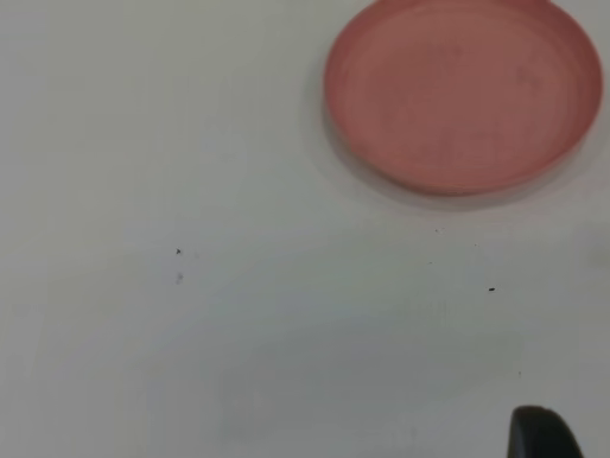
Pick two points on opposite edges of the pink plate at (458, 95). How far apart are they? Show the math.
Actual span ~ 19.9 cm
Opposite edges: (325, 97), (601, 97)
Apparent span = 601 - 325 = 276 px
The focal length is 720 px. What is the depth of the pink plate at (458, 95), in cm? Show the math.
Depth = focal length * actual span / apparent span = 720 * 19.9 / 276 = 51.9 cm
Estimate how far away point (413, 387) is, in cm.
44.9
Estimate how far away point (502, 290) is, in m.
0.475
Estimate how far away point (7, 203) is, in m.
0.525
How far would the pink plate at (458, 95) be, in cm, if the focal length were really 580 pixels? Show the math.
Depth = focal length * actual span / apparent span = 580 * 19.9 / 276 = 41.8 cm
